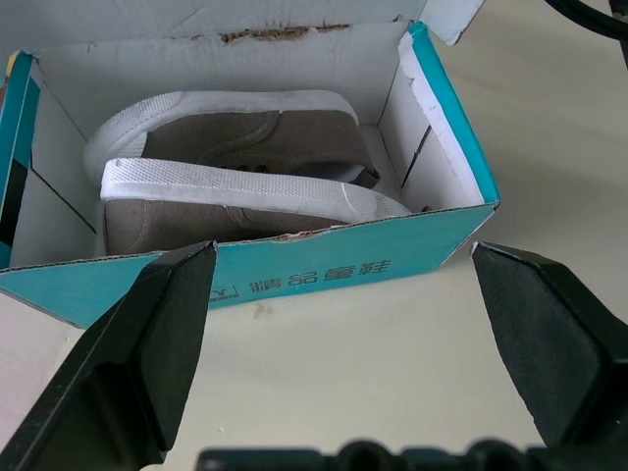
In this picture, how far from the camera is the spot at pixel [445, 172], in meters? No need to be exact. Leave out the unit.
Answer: 0.19
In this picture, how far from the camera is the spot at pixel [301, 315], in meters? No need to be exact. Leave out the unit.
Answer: 0.22
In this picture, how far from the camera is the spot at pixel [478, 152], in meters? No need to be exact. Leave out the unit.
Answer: 0.17
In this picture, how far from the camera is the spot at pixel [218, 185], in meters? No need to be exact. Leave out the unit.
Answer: 0.16
